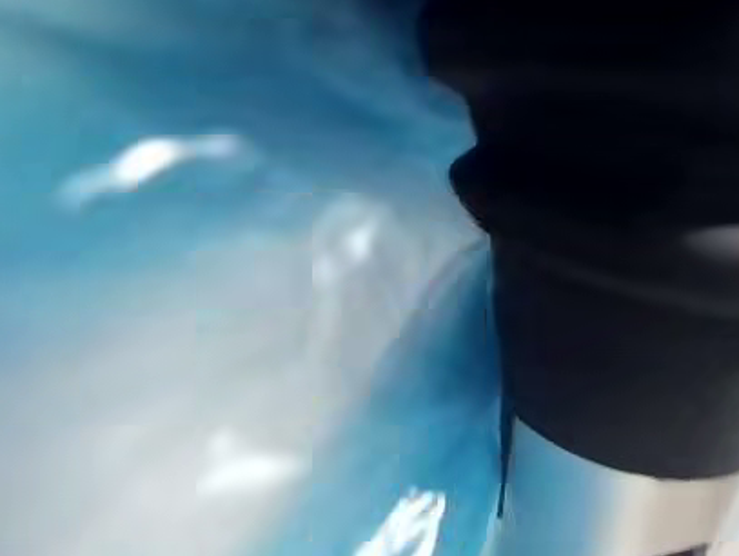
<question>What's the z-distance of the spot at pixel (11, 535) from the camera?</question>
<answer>approx. 114mm</answer>
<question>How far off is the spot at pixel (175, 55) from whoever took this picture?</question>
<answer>approx. 117mm</answer>
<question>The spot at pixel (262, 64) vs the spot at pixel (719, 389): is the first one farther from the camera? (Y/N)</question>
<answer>Y</answer>
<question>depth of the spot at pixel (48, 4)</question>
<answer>approx. 112mm</answer>
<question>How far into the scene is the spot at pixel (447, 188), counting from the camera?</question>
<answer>approx. 127mm</answer>
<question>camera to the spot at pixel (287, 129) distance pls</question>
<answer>approx. 123mm</answer>
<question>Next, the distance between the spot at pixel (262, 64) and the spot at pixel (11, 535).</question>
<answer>approx. 104mm</answer>
